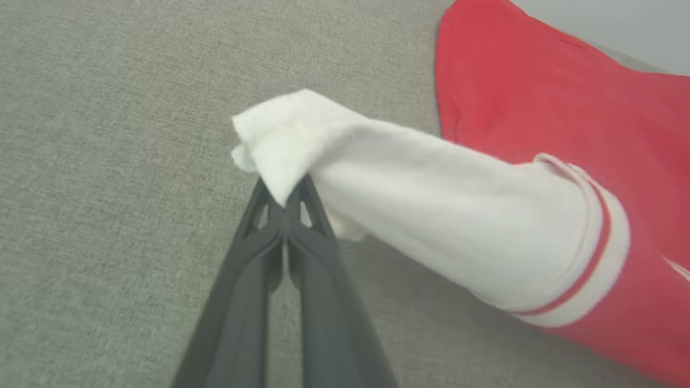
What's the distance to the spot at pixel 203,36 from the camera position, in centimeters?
21.9 cm
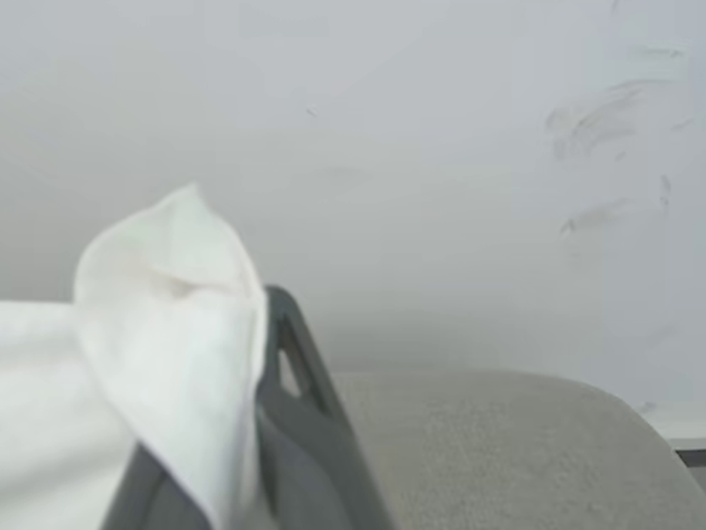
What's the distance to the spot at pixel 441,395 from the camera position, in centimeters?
46.8 cm
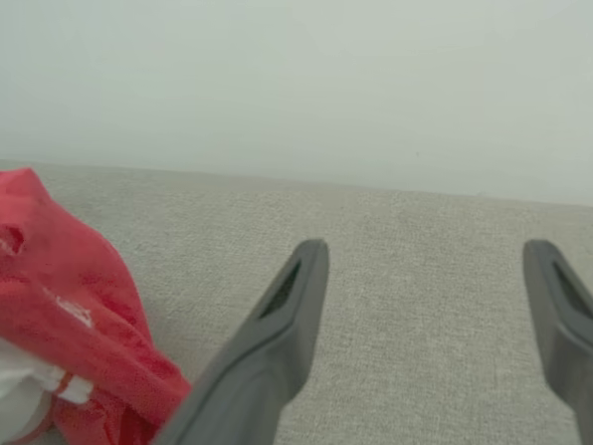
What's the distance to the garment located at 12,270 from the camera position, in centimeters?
18.9 cm
